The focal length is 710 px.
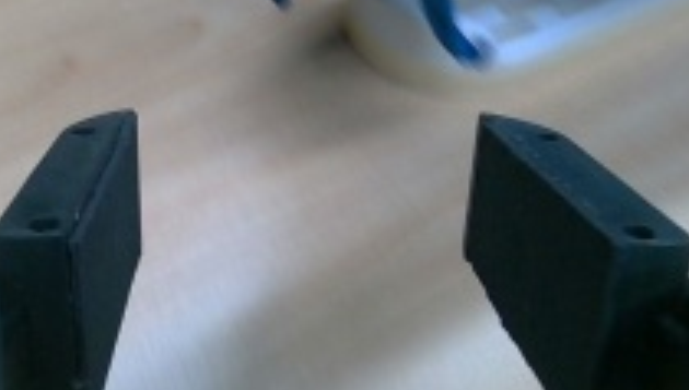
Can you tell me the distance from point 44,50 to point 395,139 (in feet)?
0.361

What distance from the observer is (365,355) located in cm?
16.5

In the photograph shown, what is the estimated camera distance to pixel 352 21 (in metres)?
0.221

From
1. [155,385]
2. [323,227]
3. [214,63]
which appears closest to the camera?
[155,385]

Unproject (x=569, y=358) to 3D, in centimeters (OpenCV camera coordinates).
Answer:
(2.4, 1.8, 8.4)

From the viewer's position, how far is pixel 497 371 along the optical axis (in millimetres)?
168

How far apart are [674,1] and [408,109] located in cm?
10.0

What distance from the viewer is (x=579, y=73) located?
0.765 ft

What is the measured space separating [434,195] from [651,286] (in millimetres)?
119

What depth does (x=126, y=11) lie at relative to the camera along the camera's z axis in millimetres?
222

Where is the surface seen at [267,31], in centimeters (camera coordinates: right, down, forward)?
(-2.5, -5.3, 22.7)

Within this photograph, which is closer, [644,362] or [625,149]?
[644,362]

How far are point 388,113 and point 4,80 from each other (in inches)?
4.49

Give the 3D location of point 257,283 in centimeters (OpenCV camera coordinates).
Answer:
(-2.1, 2.1, 17.1)

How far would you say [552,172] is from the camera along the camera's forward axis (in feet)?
0.294

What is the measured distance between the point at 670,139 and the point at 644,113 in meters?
0.011

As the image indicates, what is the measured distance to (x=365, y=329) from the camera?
169 millimetres

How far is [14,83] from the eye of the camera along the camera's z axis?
197mm

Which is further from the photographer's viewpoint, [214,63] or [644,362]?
[214,63]

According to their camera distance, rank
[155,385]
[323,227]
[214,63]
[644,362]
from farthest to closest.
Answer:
[214,63] > [323,227] > [155,385] > [644,362]

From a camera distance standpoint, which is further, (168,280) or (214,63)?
(214,63)

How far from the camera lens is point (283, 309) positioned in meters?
0.168

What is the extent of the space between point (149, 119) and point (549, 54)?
120 mm
